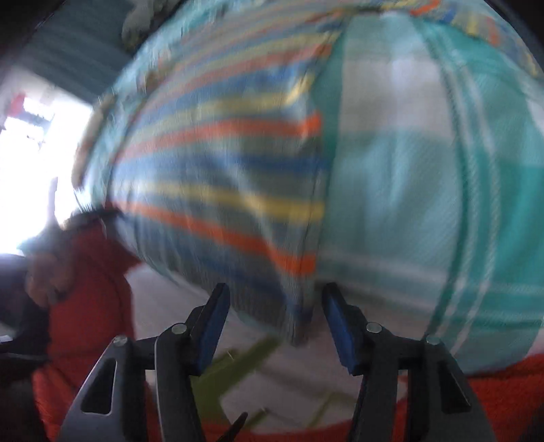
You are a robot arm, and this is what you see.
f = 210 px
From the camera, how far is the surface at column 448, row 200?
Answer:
The surface at column 448, row 200 sits about 7.7 cm away.
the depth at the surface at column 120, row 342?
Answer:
The camera is 6.2 cm from the surface at column 120, row 342.
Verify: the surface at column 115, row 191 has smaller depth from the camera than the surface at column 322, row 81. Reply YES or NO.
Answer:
NO
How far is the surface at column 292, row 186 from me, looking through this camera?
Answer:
It's roughly 11.4 cm from the lens.
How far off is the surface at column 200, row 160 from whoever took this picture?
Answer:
15.3 cm.
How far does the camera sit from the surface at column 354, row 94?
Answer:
Approximately 10.6 cm.
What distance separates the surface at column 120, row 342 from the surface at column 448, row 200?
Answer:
About 16.6 cm.
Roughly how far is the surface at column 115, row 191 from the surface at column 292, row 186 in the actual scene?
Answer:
Somewhere around 29.7 cm.
